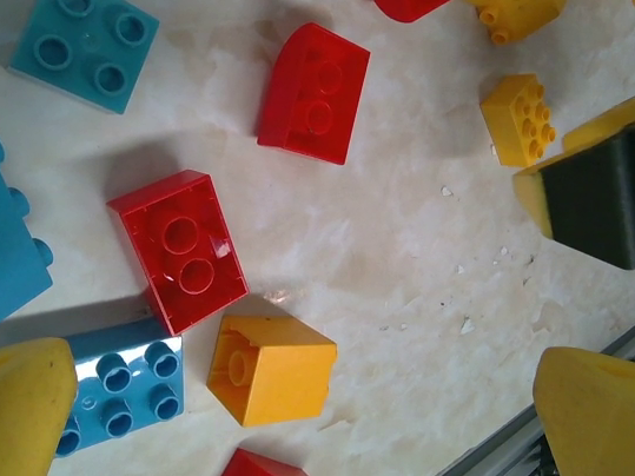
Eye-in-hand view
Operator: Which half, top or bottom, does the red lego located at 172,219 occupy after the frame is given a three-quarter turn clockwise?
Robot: bottom
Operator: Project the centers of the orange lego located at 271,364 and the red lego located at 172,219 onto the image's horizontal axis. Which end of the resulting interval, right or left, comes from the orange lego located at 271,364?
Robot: right
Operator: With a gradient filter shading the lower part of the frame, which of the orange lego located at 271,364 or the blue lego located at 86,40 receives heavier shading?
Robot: the orange lego
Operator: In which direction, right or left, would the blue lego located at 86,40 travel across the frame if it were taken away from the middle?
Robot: left
